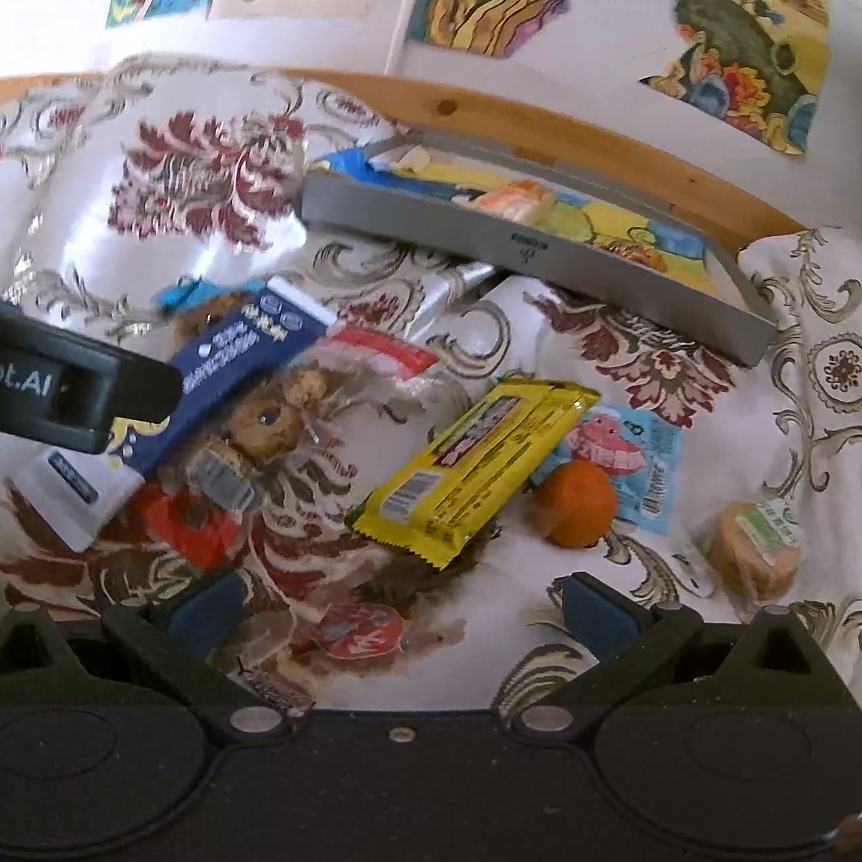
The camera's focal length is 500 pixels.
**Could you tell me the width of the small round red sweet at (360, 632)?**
Just about 1.1 inches.

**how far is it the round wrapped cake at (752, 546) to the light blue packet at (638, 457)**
approx 2.9 inches

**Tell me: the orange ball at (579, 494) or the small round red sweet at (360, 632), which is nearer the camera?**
The small round red sweet, it seems.

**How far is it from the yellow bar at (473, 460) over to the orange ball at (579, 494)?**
Best guess: 1.9 inches.

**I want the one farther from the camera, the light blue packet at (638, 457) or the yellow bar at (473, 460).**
The light blue packet is further away.

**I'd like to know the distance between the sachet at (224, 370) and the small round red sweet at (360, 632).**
approx 5.1 inches

